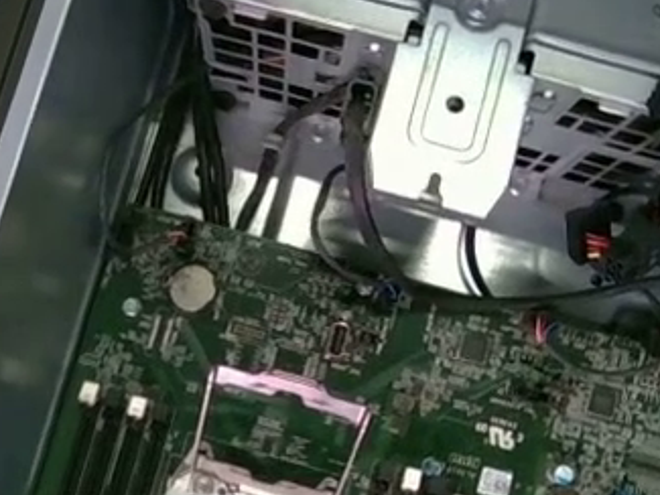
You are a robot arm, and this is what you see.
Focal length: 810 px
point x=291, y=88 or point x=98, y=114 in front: point x=98, y=114
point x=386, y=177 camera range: 274 mm
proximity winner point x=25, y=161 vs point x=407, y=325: point x=25, y=161
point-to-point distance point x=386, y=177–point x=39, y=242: 116 mm
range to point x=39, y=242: 252 mm
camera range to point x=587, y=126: 313 mm
